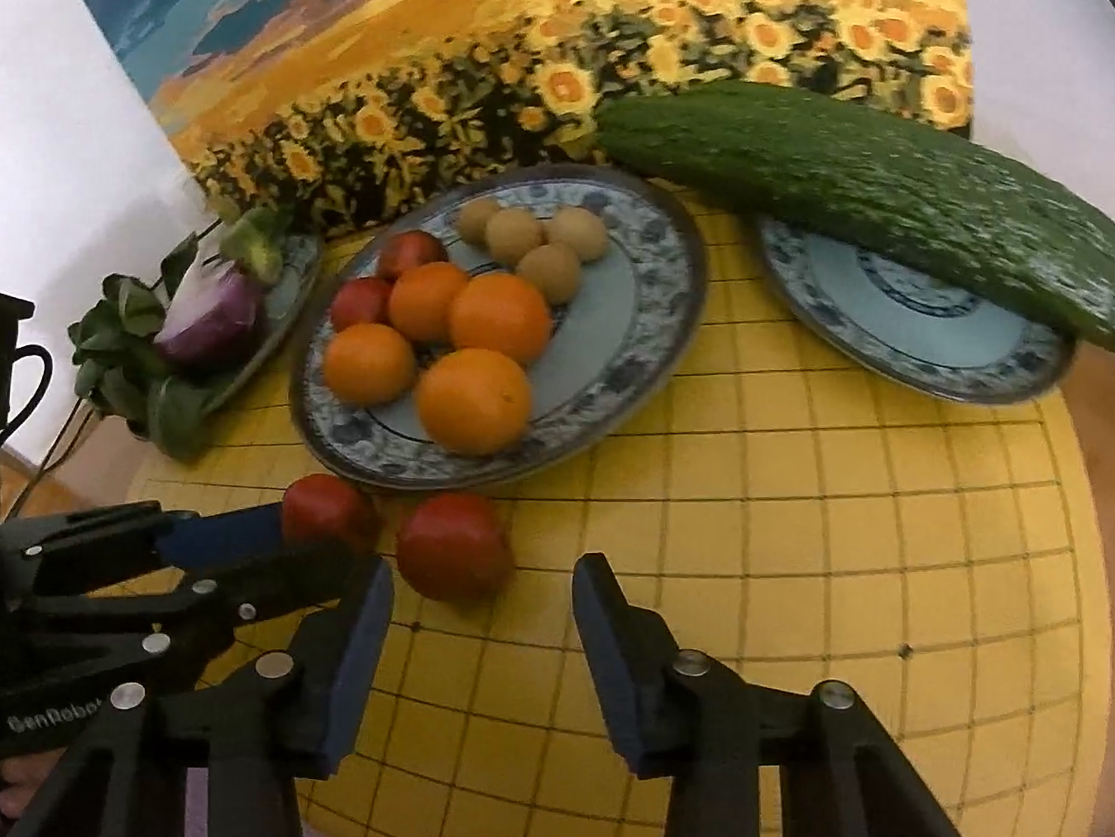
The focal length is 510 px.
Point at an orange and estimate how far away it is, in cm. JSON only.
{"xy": [475, 401], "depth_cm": 14.2}
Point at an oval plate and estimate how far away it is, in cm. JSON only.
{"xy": [865, 319], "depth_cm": 13.3}
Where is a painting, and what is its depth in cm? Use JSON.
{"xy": [342, 50], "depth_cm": 20.8}
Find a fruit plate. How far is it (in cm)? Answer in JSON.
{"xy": [622, 337], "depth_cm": 16.7}
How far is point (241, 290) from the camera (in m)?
0.230
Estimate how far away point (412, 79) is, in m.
0.218
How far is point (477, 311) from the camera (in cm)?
16.1
